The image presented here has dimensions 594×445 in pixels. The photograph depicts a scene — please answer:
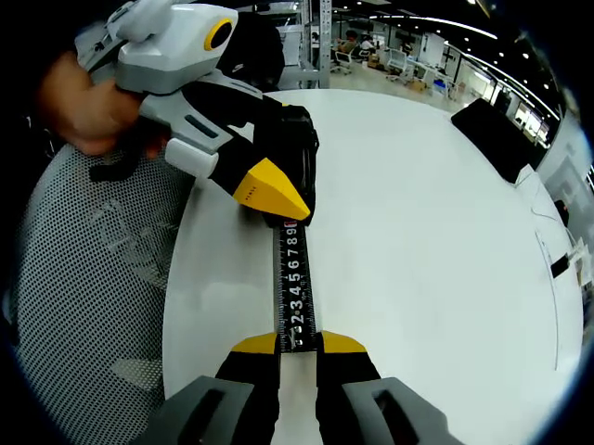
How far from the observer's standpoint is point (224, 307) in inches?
5.49

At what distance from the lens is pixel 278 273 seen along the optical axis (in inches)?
5.58

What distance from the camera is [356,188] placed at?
19.7 centimetres

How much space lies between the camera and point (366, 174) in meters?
0.209

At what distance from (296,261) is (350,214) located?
0.073m

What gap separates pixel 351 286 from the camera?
0.478ft

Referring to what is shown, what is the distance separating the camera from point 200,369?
11.2 cm

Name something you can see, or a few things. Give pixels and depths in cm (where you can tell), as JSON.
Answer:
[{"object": "numbered blade", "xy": [294, 288], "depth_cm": 12.7}, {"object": "case", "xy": [295, 149], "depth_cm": 12.4}, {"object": "mesh chair seat", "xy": [94, 279]}]

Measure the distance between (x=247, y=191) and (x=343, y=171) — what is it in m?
0.133

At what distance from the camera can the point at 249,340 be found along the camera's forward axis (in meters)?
0.087

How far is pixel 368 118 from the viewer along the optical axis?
28.6cm

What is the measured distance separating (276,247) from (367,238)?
0.260 ft

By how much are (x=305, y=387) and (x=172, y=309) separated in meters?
0.126

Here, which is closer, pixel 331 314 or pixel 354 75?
pixel 331 314

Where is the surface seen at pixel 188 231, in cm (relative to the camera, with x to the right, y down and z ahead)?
(-11.1, -0.3, 17.7)

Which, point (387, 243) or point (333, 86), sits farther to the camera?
point (333, 86)

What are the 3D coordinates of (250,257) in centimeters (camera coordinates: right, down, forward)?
(-4.1, 1.9, 16.2)
